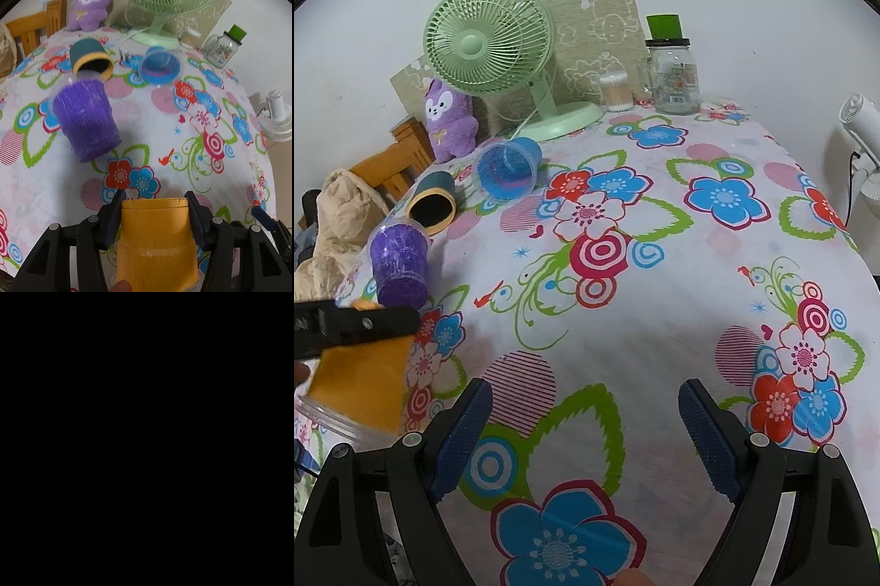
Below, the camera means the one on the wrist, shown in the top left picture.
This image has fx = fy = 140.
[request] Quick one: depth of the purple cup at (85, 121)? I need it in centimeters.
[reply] 11.8 centimeters
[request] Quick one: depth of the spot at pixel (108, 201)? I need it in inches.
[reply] 5.7 inches
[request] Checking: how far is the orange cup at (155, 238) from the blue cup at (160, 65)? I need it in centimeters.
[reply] 29.8 centimeters
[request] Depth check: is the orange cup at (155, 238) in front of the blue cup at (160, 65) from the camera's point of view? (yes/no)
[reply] Yes
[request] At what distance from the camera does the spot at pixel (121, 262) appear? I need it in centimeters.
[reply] 7.1 centimeters
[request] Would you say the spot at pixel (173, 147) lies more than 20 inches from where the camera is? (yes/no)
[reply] No
